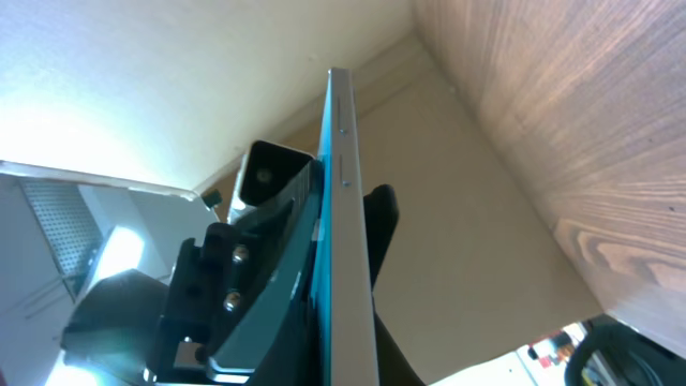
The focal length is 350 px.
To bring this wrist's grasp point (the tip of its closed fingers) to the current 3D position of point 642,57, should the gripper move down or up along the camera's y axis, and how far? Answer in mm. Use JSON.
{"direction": "up", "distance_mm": 139}

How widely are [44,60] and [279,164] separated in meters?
0.455

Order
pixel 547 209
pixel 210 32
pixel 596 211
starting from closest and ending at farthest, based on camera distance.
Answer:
1. pixel 596 211
2. pixel 210 32
3. pixel 547 209

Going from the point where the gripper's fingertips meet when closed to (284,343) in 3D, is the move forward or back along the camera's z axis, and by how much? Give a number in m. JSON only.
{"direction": "back", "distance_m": 0.027}

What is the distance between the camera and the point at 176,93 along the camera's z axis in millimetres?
638

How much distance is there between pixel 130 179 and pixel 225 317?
0.815m

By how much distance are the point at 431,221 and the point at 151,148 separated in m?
0.656

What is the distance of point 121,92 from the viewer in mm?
567

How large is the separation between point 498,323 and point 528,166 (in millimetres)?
360

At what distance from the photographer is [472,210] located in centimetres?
83.0

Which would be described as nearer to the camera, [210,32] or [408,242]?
[210,32]

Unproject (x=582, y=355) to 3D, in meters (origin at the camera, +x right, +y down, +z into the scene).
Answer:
(0.953, 0.641, 1.349)

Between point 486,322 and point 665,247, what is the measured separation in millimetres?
455

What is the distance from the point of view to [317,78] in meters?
0.852

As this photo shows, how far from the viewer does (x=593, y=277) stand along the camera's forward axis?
26.74 inches

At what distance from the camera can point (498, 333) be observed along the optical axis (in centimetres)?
76.8

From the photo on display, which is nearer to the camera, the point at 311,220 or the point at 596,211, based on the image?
the point at 311,220

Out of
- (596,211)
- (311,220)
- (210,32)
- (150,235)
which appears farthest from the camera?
(150,235)

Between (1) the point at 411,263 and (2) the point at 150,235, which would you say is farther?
(2) the point at 150,235

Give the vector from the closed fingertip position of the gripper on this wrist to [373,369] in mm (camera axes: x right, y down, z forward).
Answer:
(6, -5, -36)

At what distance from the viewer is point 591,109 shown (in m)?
0.368

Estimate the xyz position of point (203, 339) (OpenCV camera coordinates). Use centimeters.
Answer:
(-5.6, 6.1, 14.2)

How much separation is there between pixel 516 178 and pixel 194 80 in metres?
0.710

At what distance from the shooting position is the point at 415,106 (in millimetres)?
888

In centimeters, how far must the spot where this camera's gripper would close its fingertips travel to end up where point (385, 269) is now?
77.3

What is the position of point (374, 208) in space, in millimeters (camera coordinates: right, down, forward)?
(12, 6, 118)

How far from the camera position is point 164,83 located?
598mm
